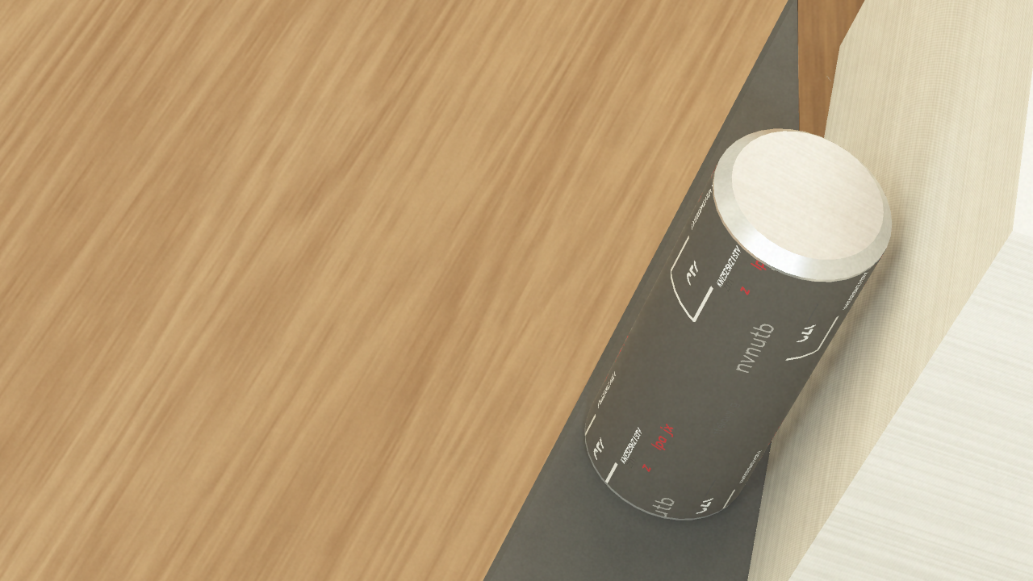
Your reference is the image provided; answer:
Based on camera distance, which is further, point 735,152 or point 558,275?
point 558,275

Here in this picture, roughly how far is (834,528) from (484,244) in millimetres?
1227

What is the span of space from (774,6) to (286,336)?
47.3 cm

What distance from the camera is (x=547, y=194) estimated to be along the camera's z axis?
2.249 metres

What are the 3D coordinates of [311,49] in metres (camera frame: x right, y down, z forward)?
(-0.132, -0.154, 2.266)

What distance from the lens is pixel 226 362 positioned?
2.103 meters

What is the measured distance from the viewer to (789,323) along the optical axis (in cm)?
99.5

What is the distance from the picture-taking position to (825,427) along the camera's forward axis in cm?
103.2

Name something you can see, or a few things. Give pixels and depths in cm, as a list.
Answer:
- can (736, 322): 99.9 cm

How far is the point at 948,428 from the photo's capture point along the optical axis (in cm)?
94.9

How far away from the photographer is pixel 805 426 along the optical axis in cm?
106.2

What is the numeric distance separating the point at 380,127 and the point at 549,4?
0.173m

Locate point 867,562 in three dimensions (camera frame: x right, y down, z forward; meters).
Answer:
(0.099, 0.077, 1.001)

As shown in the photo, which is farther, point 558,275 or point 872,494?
point 558,275

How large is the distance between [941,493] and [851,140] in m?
0.198

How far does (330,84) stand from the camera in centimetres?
225.3

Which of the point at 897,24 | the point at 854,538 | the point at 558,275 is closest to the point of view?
the point at 854,538

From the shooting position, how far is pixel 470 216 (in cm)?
222.1
